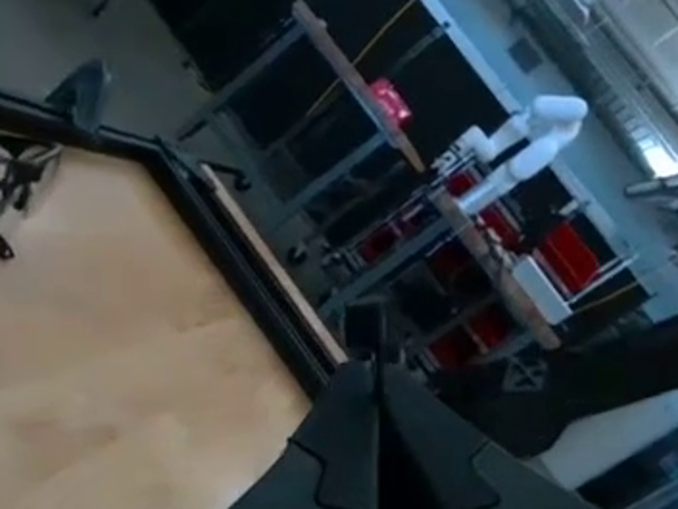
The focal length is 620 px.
**Tell which is farther away: the spot at (8, 450) or the spot at (496, 25).**
the spot at (496, 25)

**What's the as-the-crow-flies distance from the spot at (657, 33) to the spot at (14, 173)? (in metres)**
4.34 metres

**please estimate depth for the spot at (14, 173)
(in metres)**
0.31 metres

**Along the viewing direction, how far away is the spot at (502, 104)? (in metres)**
4.19 metres

**Checking: how far is the spot at (8, 450) from the spot at (496, 25)? (in metres)**
4.60 metres

**Which is farther from the spot the photo was taken from, the spot at (143, 179) or the spot at (657, 33)?**
the spot at (657, 33)

